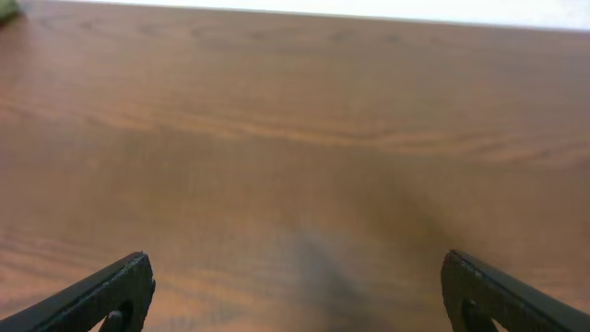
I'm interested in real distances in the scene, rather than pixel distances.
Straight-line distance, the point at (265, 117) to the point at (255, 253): 17cm.
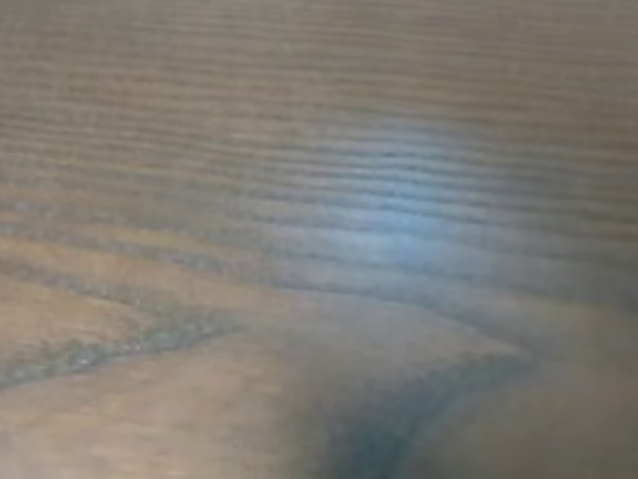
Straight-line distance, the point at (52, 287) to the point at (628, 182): 17cm.
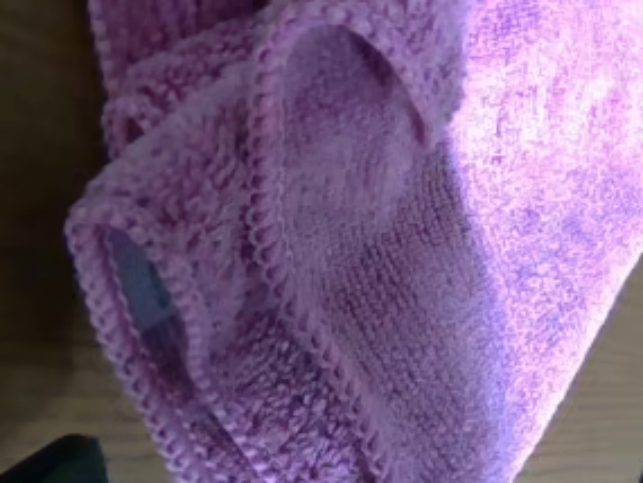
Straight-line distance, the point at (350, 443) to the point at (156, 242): 4cm.
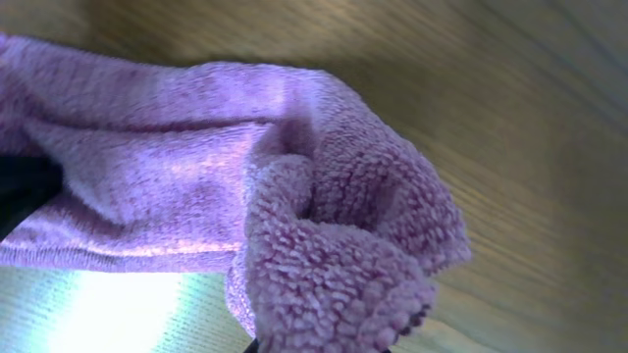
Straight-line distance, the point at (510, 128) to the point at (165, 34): 22cm.
